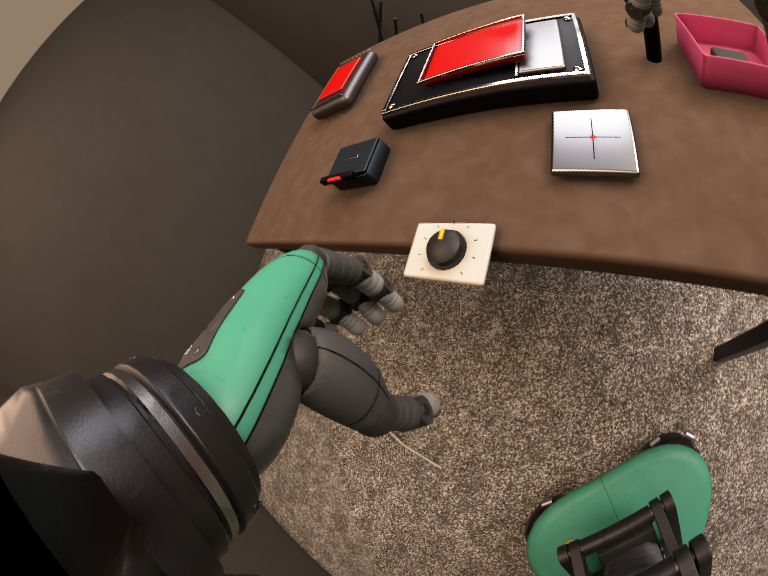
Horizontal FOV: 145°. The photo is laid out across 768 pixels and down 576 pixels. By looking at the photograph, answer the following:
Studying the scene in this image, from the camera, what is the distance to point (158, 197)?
5.620 ft

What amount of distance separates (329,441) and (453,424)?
0.682m

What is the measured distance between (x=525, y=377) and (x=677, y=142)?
891 millimetres

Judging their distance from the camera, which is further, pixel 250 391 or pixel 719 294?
pixel 719 294

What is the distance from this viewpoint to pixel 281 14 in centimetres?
171.5

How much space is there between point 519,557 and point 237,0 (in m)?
3.903

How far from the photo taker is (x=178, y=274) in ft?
6.295

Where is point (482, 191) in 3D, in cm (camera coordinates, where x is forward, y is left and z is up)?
(43.1, -15.0, 14.7)

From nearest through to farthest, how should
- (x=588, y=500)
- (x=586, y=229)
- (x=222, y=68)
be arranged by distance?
(x=586, y=229) → (x=588, y=500) → (x=222, y=68)

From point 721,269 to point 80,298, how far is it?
2.711 meters

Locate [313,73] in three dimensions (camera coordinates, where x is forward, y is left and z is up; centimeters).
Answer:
(242.5, 69.3, 211.0)

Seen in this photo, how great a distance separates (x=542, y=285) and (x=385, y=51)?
3.368ft

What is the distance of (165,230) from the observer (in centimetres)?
179.7

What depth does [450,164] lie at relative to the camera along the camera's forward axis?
19.21 inches

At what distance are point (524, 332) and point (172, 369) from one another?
3.681ft

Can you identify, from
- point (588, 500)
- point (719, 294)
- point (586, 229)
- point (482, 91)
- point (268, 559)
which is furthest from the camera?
point (268, 559)

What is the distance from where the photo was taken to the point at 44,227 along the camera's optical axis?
1.066 metres

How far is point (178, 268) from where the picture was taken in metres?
1.914

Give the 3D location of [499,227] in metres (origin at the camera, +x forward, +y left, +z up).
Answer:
(0.395, -0.160, 0.084)

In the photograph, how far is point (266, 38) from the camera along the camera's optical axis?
2003 millimetres

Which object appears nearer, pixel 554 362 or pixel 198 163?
pixel 554 362

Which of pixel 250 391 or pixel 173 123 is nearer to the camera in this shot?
pixel 250 391

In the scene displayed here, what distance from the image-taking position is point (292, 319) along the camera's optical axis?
0.098m
